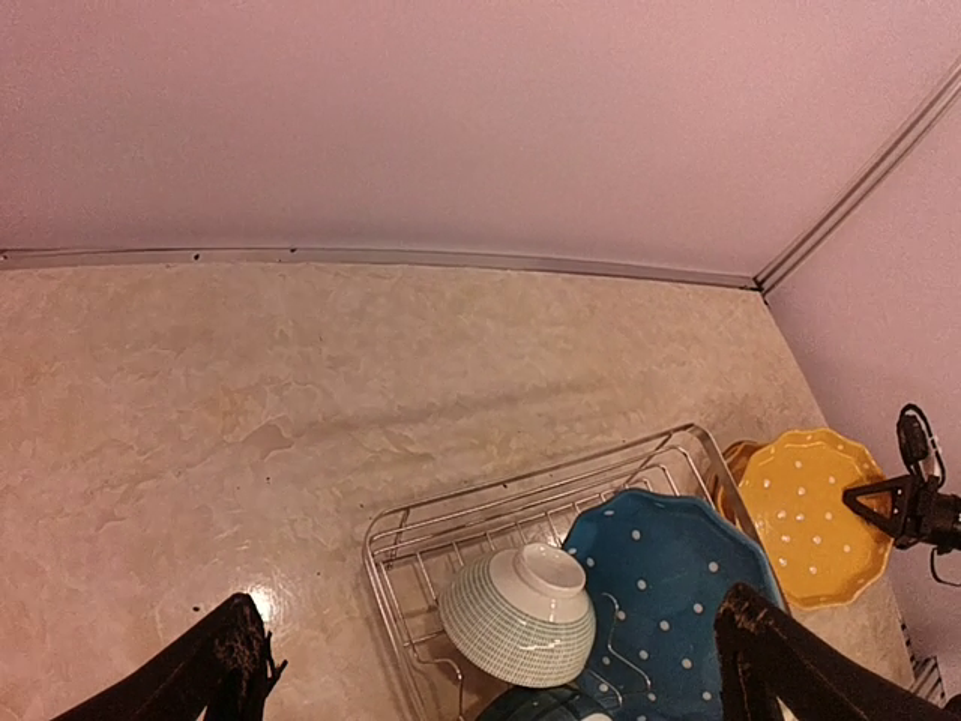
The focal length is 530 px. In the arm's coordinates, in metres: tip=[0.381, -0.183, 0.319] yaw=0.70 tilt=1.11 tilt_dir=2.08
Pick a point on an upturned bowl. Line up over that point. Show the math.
Upturned bowl: pixel (518, 616)
Spot straight below the gripper: (332, 667)
Gap right in the picture ≈ 0.096 m
Gap up in the picture ≈ 0.032 m
Picture right, in the arm's axes = (cos(yaw), sin(yaw)) = (cos(0.70), sin(0.70)) = (0.765, 0.644)
Picture up, in the arm's axes = (-sin(yaw), cos(yaw)) = (-0.644, 0.765)
Move = gap right × picture right + gap up × picture up = 0.096 × (0.765, 0.644) + 0.032 × (-0.644, 0.765) = (0.053, 0.086) m
Goal = tip + move = (0.381, -0.183) + (0.053, 0.086) = (0.434, -0.097) m
Length of the move = √(0.053² + 0.086²) = 0.101 m
Lined up to begin with (within 0.02 m)? 0.101 ≥ 0.02, so no
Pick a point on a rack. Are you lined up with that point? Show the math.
Rack: pixel (452, 518)
Spot straight below the gripper: (332, 667)
Gap right in the picture ≈ 0.089 m
Gap up in the picture ≈ 0.129 m
Picture right, in the arm's axes = (cos(yaw), sin(yaw)) = (cos(0.70), sin(0.70)) = (0.765, 0.644)
Picture up, in the arm's axes = (-sin(yaw), cos(yaw)) = (-0.644, 0.765)
Move = gap right × picture right + gap up × picture up = 0.089 × (0.765, 0.644) + 0.129 × (-0.644, 0.765) = (-0.015, 0.156) m
Goal = tip + move = (0.381, -0.183) + (-0.015, 0.156) = (0.366, -0.027) m
Length of the move = √((-0.015)² + 0.156²) = 0.157 m
Lined up (within 0.02 m)? 0.157 ≥ 0.02, so no
